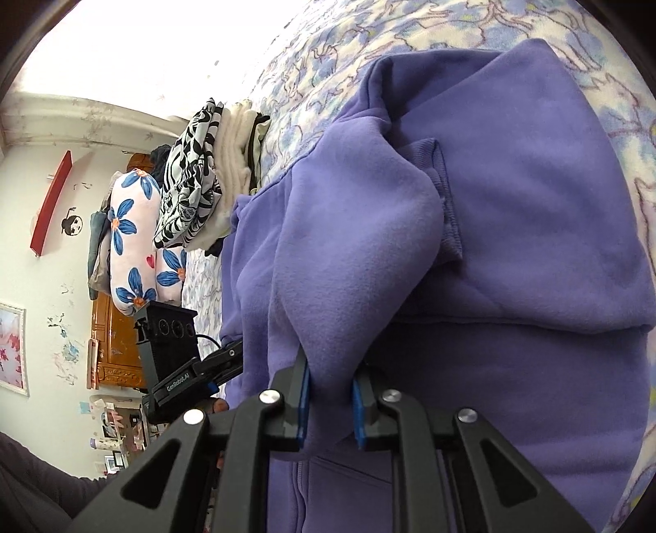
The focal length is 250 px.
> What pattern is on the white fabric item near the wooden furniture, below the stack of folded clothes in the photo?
It has large blue flowers with orange centres.
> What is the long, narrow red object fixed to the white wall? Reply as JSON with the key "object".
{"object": "shelf"}
> Of the spot at (x=374, y=78) and the spot at (x=492, y=412), which has the smaller depth?
the spot at (x=492, y=412)
> What depth does the camera see the hoodie near (x=533, y=205) at?
9.5 cm
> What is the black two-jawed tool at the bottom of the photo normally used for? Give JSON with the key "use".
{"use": "gripping and moving objects"}
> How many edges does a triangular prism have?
Nine edges
> Distance of the spot at (x=202, y=113) relative to the hoodie near (x=533, y=205)?
48.7 cm
> what depth is the spot at (x=370, y=374) at
9.3 cm
